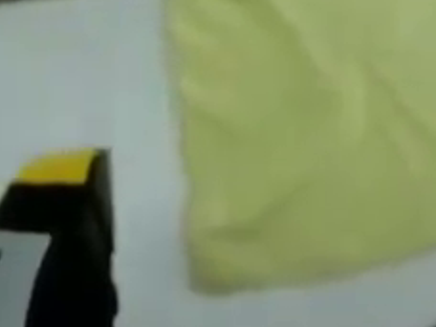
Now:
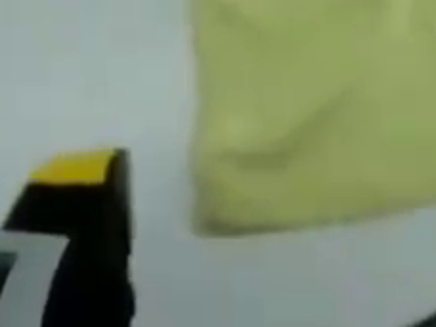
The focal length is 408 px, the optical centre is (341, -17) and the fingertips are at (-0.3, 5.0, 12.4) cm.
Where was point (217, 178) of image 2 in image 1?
[203, 250]
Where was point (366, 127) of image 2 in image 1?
[325, 206]
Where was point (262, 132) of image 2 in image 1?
[237, 214]
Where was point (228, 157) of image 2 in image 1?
[210, 232]
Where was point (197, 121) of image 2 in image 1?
[184, 206]
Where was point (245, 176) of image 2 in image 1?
[225, 247]
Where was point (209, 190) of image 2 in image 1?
[198, 258]
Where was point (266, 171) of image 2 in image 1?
[242, 243]
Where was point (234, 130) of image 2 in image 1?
[214, 212]
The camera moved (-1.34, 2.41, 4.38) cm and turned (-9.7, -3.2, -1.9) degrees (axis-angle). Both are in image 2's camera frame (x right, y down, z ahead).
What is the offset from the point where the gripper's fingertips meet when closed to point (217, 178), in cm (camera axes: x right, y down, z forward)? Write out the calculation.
In image 1: (203, 250)
Lens distortion: too large to triangulate
Estimated depth ~ 14.5 cm
Right of the camera ~ -5.0 cm
Down from the camera ~ 7.9 cm
Offset = (right, down, depth) - fingertips = (-5.0, 7.9, 14.5) - (-0.3, 5.0, 12.4) = (-4.7, 2.9, 2.1) cm
Is that point where the fingertips would close? no
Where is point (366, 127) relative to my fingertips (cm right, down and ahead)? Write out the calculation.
In image 1: (325, 206)
Lens distortion: too large to triangulate
Estimated depth ~ 18.8 cm
Right of the camera ~ 1.2 cm
Down from the camera ~ 6.9 cm
Offset = (right, down, depth) - fingertips = (1.2, 6.9, 18.8) - (-0.3, 5.0, 12.4) = (1.5, 1.9, 6.4) cm
Is that point where the fingertips would close? no
